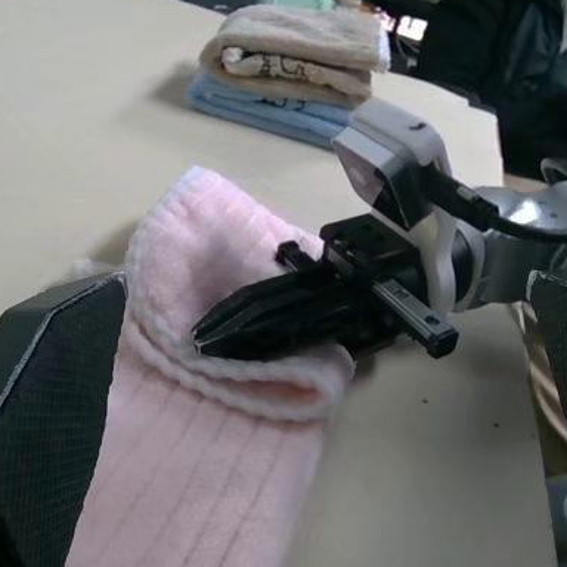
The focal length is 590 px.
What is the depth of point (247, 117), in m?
0.52
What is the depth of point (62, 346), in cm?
7.7
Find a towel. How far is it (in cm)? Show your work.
Pixel: (269, 50)
Edge pixels: (211, 41), (388, 64)
Size in pixels = sqrt((388 - 211)**2 + (64 - 41)**2) = 178 px
Physical size ~ 15.1 cm
Distance from the camera = focal length * physical size / size in pixels = 590 * 15.1 / 178 = 50.1 cm
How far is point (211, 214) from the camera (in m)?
0.30
